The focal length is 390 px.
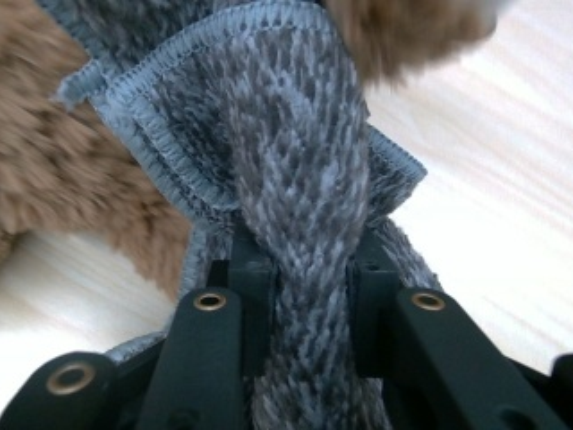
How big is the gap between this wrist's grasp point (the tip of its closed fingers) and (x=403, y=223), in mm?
93

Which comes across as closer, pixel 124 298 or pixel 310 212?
pixel 310 212

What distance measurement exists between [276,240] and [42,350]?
4.65 inches

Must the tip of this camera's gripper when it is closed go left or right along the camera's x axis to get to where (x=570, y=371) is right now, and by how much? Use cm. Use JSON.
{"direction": "right", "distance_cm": 4.0}

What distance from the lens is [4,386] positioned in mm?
136

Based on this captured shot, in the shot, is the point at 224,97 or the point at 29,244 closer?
the point at 224,97

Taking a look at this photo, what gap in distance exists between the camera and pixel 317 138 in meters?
0.080

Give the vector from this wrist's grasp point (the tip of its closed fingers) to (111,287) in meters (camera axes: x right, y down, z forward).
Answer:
(-0.073, 0.023, 0.042)

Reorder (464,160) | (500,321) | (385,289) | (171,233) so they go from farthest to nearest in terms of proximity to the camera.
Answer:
(464,160), (500,321), (171,233), (385,289)

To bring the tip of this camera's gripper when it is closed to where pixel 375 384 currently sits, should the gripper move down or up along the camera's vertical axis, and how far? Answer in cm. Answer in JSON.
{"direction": "down", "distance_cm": 3.0}

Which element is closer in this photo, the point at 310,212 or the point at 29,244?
the point at 310,212

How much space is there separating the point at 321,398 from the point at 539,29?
10.93 inches

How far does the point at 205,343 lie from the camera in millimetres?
59

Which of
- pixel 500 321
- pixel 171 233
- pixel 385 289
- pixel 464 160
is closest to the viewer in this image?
pixel 385 289

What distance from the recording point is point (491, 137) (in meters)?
0.217

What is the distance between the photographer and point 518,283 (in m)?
0.190

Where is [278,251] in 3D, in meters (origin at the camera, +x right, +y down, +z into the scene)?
(-0.002, 0.008, 0.083)

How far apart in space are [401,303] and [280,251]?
2.6 centimetres

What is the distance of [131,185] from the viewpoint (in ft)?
0.420

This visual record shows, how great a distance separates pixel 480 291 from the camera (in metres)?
0.185

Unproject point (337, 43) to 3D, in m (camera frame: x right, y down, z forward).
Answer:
(0.010, -0.035, 0.079)

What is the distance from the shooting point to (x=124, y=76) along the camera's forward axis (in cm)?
8.4

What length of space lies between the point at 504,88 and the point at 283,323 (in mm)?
218

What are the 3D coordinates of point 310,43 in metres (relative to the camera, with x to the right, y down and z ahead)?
(0.005, -0.034, 0.077)

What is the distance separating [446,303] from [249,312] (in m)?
0.037

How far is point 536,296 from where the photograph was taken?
190mm

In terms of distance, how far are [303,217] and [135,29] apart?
0.055 meters
